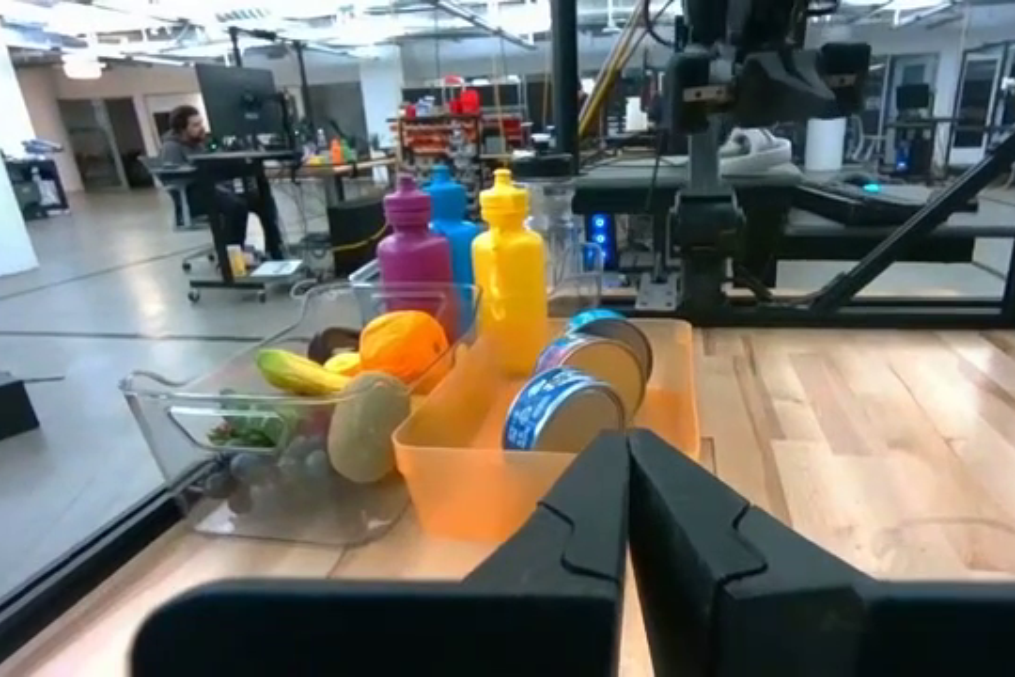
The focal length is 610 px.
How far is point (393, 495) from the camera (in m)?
0.399
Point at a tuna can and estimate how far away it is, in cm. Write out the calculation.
Position in the image: (600, 322)
Edge pixels: (579, 313), (651, 358)
Apparent span = sqrt((651 - 579)^2 + (358 - 313)^2) = 85 px
Physical span ≈ 7.3 cm
Distance = focal length * physical span / apparent span = 610 * 7.3 / 85 = 52.4 cm
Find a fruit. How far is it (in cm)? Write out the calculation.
Position in the image: (367, 416)
Edge pixels: (352, 480), (381, 374)
Apparent span = sqrt((381 - 352)^2 + (480 - 374)^2) = 110 px
Physical span ≈ 6.9 cm
Distance = focal length * physical span / apparent span = 610 * 6.9 / 110 = 38.3 cm
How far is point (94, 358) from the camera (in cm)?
329.0
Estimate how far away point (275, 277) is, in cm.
440.3
